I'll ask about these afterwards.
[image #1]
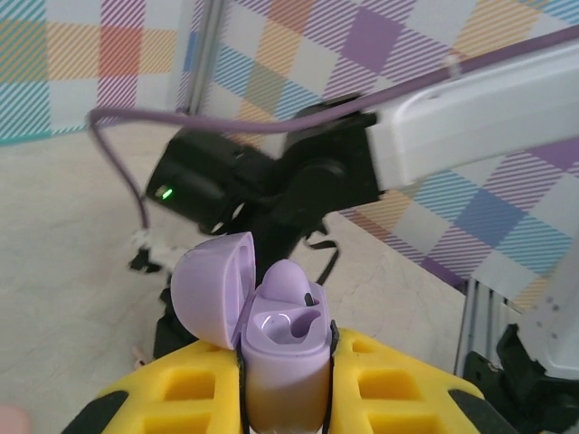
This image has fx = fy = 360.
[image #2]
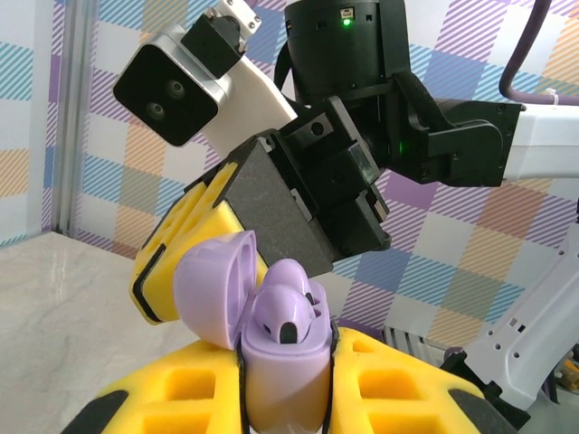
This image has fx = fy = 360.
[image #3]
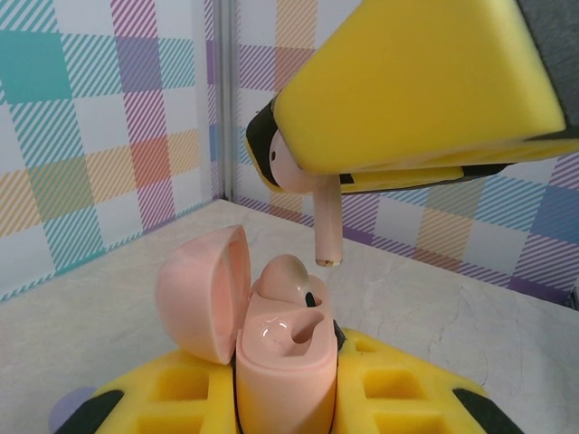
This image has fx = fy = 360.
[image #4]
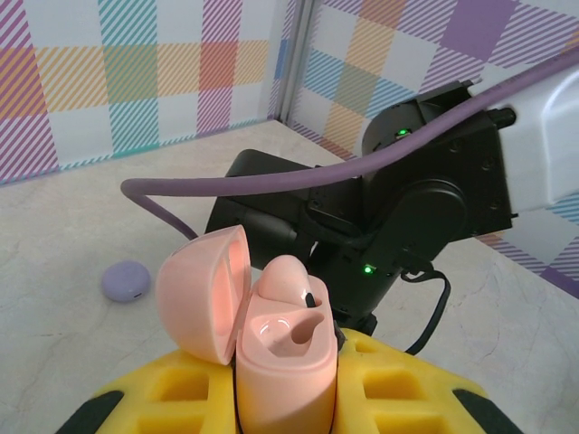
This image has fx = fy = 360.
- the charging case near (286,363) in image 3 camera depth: 6.3 centimetres
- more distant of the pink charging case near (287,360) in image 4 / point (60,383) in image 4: Point (60,383) in image 4
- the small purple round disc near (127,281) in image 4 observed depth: 38.3 centimetres
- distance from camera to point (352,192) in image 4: 21.4 centimetres
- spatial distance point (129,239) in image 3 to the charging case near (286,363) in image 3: 70.1 centimetres
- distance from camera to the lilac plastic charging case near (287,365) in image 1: 6.9 centimetres
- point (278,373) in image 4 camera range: 6.2 centimetres
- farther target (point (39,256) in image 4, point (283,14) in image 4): Point (283,14) in image 4
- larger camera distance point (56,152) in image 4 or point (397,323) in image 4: Point (56,152) in image 4
